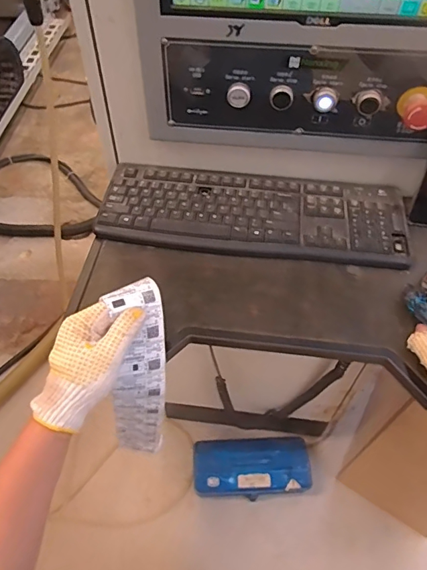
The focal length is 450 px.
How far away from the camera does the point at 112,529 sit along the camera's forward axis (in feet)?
4.629

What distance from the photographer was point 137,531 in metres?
1.422

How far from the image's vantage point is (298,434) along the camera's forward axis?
153.7cm

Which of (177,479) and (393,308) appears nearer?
(393,308)

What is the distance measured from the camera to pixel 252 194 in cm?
66.2

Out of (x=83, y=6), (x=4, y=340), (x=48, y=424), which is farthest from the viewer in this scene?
(x=4, y=340)

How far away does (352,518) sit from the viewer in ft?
4.669

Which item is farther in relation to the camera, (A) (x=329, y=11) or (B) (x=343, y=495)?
(B) (x=343, y=495)

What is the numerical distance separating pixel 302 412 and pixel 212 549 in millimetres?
487

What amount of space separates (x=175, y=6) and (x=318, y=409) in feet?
4.012

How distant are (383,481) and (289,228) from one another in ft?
3.680

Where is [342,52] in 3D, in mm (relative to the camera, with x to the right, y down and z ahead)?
(154, -276, 512)

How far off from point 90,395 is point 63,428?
4.2cm

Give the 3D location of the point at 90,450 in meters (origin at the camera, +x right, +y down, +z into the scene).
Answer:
(-0.420, 0.558, 1.562)

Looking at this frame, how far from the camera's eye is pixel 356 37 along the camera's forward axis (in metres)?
0.499

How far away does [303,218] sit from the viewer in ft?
2.085

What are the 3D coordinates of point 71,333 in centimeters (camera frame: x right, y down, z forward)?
(-14.5, 4.8, 45.7)

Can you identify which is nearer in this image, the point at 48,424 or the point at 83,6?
the point at 48,424

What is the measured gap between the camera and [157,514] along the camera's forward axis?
4.735 feet

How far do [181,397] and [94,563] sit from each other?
0.531 metres

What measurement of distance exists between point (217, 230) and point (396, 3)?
34.0 centimetres

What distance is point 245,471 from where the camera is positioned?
1424 millimetres

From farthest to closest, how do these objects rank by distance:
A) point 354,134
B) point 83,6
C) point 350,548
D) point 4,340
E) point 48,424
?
point 4,340 > point 350,548 > point 354,134 > point 83,6 > point 48,424
